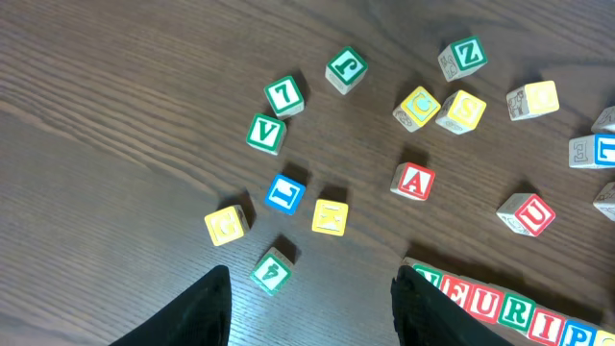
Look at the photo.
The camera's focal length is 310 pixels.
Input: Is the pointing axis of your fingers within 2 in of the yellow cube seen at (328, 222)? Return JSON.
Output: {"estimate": false}
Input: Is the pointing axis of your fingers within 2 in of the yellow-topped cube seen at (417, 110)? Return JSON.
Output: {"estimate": false}
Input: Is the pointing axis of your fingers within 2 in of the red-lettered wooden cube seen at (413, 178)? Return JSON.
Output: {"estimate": false}
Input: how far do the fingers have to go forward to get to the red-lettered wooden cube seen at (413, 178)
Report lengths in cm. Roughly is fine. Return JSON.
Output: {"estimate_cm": 19}
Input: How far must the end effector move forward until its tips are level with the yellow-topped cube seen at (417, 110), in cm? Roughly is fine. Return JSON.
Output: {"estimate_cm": 22}
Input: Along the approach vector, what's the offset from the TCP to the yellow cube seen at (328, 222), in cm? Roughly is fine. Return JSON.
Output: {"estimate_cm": 17}
